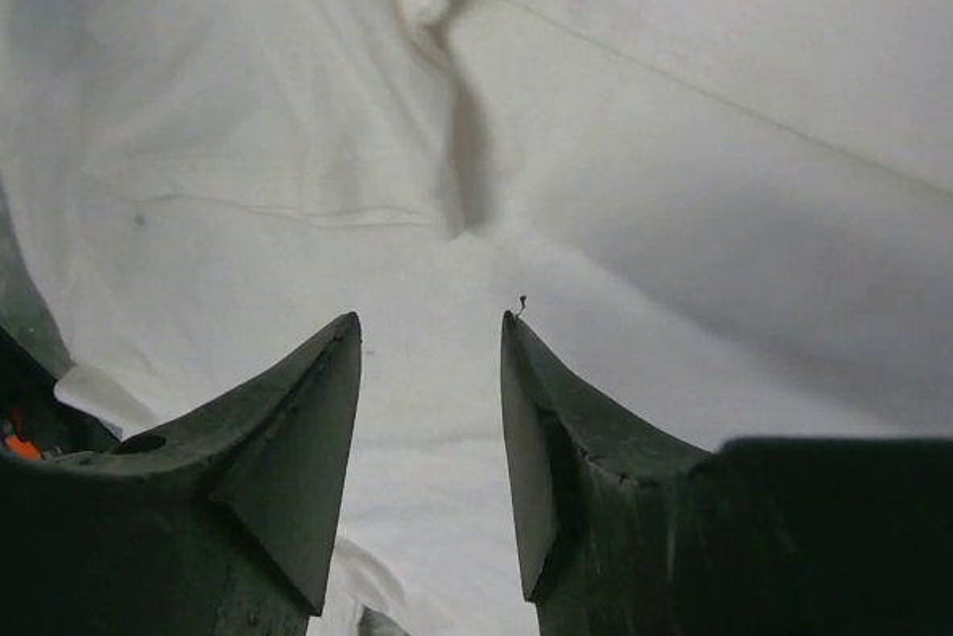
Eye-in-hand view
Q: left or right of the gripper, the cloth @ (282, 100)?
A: I'm going with left.
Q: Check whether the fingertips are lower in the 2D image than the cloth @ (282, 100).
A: Yes.
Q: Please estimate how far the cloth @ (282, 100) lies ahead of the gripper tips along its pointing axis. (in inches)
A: Still 3.7 in.
